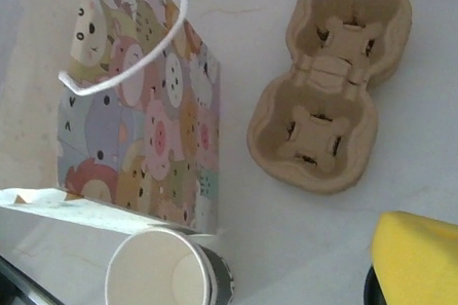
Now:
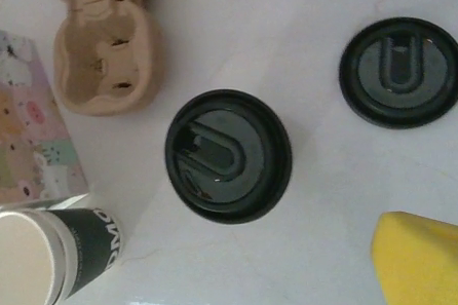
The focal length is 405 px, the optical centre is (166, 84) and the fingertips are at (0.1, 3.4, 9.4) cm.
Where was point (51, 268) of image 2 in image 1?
[203, 298]
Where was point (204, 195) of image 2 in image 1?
out of view
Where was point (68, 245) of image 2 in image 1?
[214, 287]
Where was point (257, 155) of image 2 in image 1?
out of view
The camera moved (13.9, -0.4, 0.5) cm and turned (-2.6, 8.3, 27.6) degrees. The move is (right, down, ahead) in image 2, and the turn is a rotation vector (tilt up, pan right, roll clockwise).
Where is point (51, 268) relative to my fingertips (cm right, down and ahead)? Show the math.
In image 1: (203, 298)
Lens distortion: small
Corrected for the turn = (203, 298) rotated by (2.6, -8.3, -27.6) degrees = (233, 246)
Parallax in x = 233 - 51 = 182 px
Pixels from centre = 233 - 166 = 67 px
Depth = (focal length × move right - pixels from centre × move ahead) / parallax = (405 × 13.9 - 67 × 0.5) / 182 = (5629.5 - 33.5) / 182 = 5596 / 182 = 30.7 cm
Right of the camera = (x - centre x) × depth / focal length = (51 - 166) × 30.7 / 405 = -8.7 cm
Down from the camera = (y - centre y) × depth / focal length = (268 - 84) × 30.7 / 405 = 13.9 cm
Offset = (right, down, depth) - fingertips = (-8.7, 13.9, 30.7) - (0.1, 3.4, 9.4) = (-8.8, 10.5, 21.3) cm
Would closing now pinch that exact spot? no
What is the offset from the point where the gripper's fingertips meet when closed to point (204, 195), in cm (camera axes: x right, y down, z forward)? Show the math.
In image 1: out of view, so can't triangulate
Depth by eye ≈ 26.1 cm
Right of the camera = (x - centre x) × depth / focal length = (204 - 166) × 26.1 / 405 = 2.4 cm
Down from the camera = (y - centre y) × depth / focal length = (195 - 84) × 26.1 / 405 = 7.2 cm
Offset = (right, down, depth) - fingertips = (2.4, 7.2, 26.1) - (0.1, 3.4, 9.4) = (2.3, 3.8, 16.7) cm
Would closing now pinch that exact spot? no
